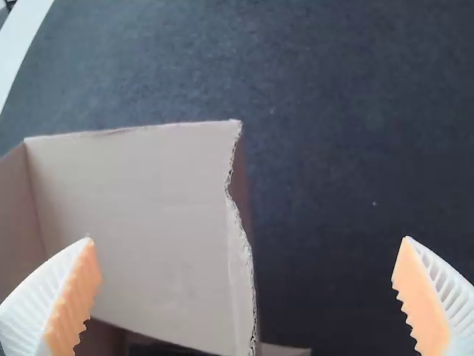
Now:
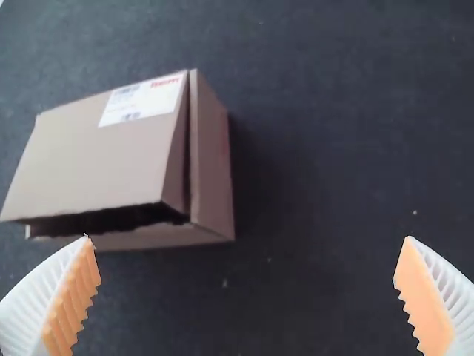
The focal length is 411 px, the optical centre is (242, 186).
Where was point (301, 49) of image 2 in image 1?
hidden
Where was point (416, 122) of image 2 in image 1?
out of view
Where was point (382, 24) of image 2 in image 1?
out of view
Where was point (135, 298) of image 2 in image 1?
out of view
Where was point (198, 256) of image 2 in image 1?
out of view
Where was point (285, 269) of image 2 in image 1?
out of view
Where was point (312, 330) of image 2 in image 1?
out of view
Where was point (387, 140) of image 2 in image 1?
out of view
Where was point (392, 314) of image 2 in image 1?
out of view
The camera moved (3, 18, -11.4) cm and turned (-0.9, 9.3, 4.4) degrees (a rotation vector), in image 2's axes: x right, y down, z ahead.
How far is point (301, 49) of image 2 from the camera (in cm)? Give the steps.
In image 1: hidden, so can't triangulate
Estimated depth ≈ 39.2 cm
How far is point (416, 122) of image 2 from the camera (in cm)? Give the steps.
In image 1: out of view, so can't triangulate
Estimated depth ≈ 34.1 cm
